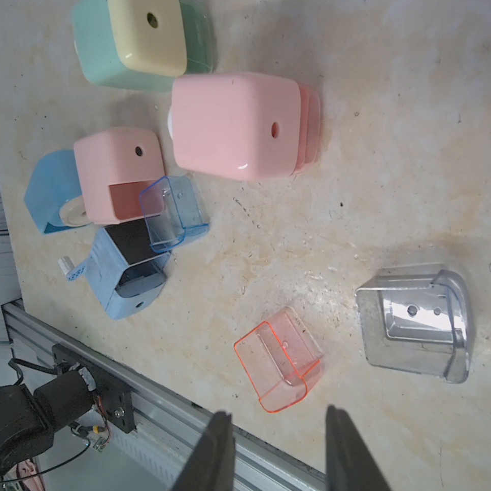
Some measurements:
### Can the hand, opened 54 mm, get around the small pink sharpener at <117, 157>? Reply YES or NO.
NO

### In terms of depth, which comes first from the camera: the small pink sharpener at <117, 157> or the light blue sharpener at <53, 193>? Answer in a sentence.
The small pink sharpener is closer to the camera.

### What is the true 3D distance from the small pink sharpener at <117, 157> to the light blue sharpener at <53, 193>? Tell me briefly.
Estimated: 120 mm.

